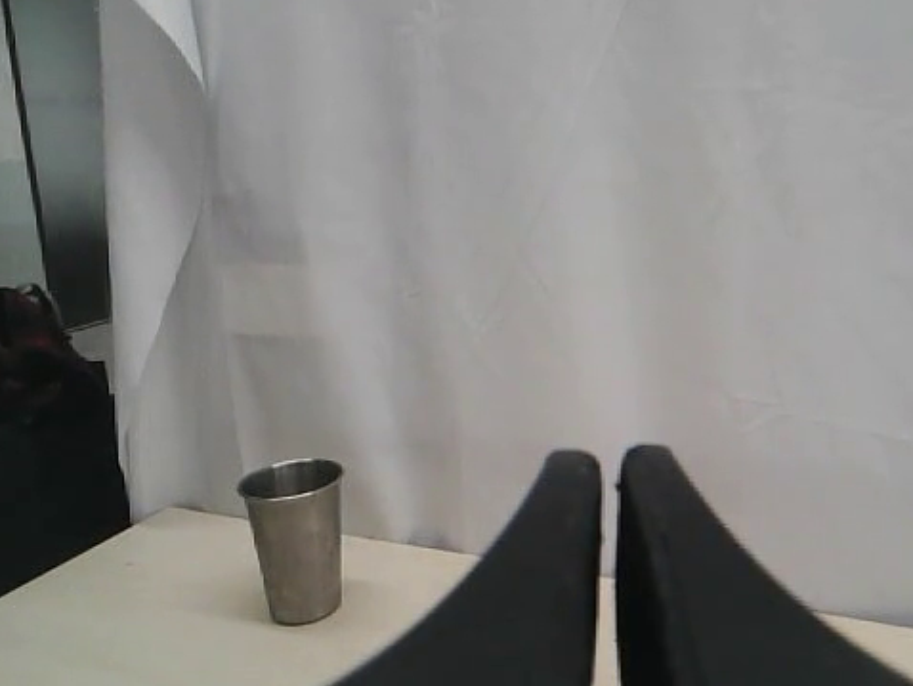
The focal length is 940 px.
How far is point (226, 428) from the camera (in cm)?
105.5
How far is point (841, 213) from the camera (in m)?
0.750
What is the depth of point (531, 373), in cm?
89.2
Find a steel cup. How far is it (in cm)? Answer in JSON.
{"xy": [295, 537], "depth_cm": 81.9}
